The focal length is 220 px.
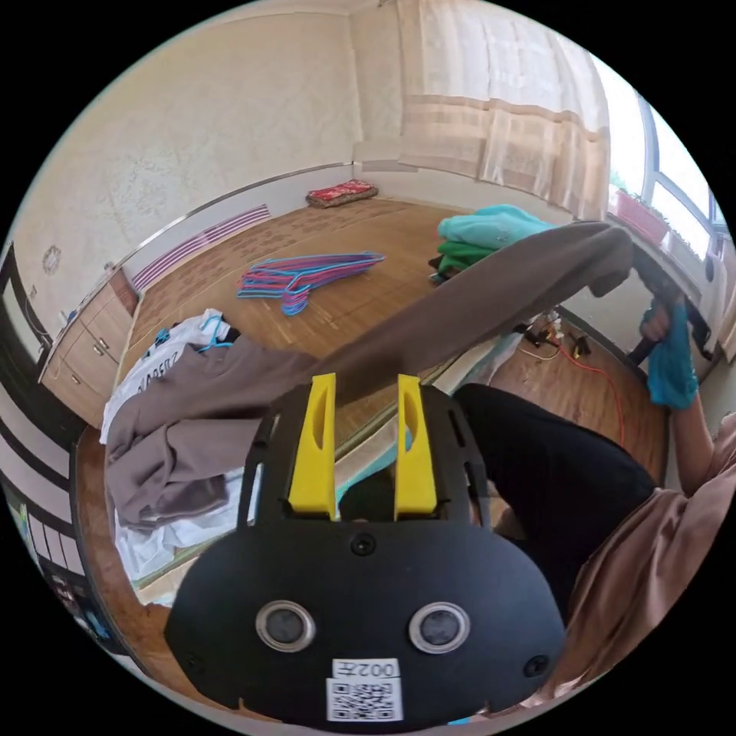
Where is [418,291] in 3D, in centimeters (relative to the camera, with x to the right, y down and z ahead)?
(15.3, -26.7, 66.3)

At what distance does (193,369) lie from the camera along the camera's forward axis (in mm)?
465

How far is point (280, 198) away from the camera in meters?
1.619

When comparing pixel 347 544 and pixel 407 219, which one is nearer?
pixel 347 544

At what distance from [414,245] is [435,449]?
3.499ft

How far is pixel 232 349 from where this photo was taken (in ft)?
1.644

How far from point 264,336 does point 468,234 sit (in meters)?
0.612

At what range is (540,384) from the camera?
1072mm

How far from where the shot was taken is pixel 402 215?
1.291 metres

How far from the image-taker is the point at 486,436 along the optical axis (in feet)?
1.141

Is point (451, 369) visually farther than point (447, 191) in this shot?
No

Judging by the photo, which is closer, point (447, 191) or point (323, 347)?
point (323, 347)

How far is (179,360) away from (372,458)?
595 mm

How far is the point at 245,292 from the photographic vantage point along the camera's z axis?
752 millimetres

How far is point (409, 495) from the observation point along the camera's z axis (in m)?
0.063

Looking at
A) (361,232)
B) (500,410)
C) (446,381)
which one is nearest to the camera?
(500,410)

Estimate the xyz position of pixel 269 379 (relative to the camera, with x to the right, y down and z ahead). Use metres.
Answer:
(-0.228, 0.013, 0.454)

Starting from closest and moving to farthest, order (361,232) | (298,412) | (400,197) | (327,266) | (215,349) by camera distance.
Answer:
(298,412), (215,349), (327,266), (361,232), (400,197)

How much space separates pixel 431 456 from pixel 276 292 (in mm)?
785

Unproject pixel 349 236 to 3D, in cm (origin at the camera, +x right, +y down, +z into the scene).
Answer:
(-12.2, -76.6, 106.1)

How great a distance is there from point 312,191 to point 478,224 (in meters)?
2.197

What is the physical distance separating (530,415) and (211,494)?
614 millimetres

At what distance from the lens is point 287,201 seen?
5.484 feet
